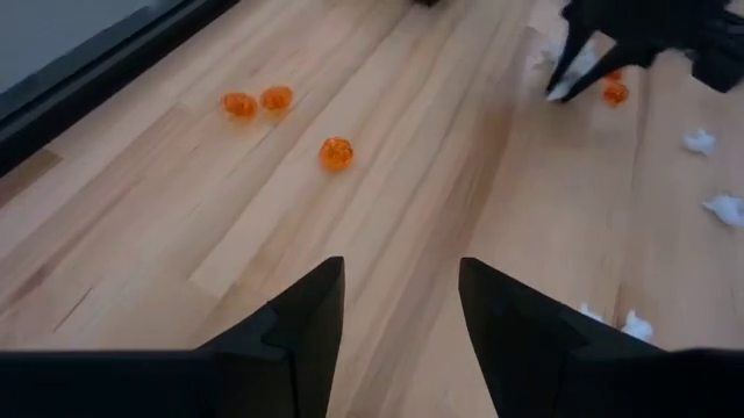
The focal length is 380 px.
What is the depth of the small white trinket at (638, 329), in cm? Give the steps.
Physical size ≈ 1.9 cm
Endpoints: (626, 319), (650, 338)
Apparent size = √((650 − 626)² + (338 − 319)²) = 31 px
Distance = focal length × physical size / apparent size = 380 × 1.9 / 31 = 23.3 cm
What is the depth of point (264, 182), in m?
0.256
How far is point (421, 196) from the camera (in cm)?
27.5
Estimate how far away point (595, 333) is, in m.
0.064
